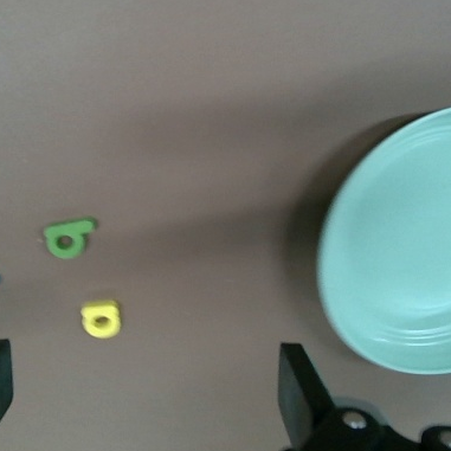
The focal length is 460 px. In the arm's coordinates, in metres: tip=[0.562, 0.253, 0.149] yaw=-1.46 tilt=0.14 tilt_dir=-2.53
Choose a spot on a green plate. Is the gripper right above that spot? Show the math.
Green plate: pixel (438, 249)
Where the gripper would land: (145, 220)
Offset right in the picture ≈ 0.212 m
Offset up in the picture ≈ -0.028 m
Picture right, in the arm's axes = (cos(yaw), sin(yaw)) = (cos(-1.46), sin(-1.46)) = (0.111, -0.994)
Picture up, in the arm's axes = (-sin(yaw), cos(yaw)) = (0.994, 0.111)
Move = offset right × picture right + offset up × picture up = 0.212 × (0.111, -0.994) + (-0.028) × (0.994, 0.111) = (-0.004, -0.214) m
Goal = tip + move = (0.562, 0.253) + (-0.004, -0.214) = (0.558, 0.039) m
Length of the move = √((-0.004)² + (-0.214)²) = 0.214 m
Lined up (within 0.02 m)? 0.214 ≥ 0.02, so no
